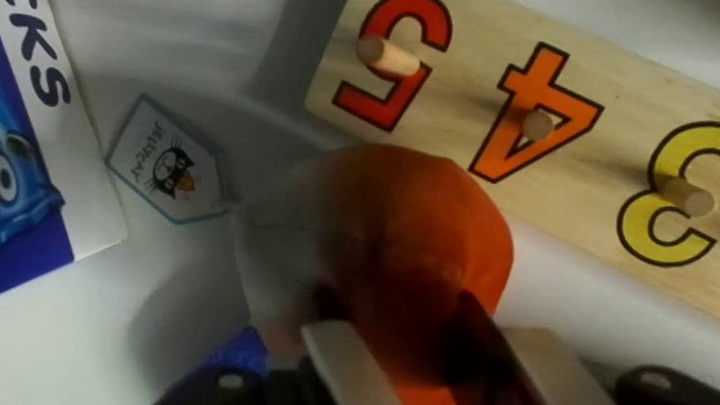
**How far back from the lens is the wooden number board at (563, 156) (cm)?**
The wooden number board at (563, 156) sits about 20.6 cm away.

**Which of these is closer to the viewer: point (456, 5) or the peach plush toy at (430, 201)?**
Should be the peach plush toy at (430, 201).

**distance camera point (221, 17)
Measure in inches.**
Somewhere near 9.1 in.

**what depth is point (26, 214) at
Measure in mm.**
202 mm from the camera.

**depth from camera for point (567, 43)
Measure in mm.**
It's roughly 202 mm from the lens.

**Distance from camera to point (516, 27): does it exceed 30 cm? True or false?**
False

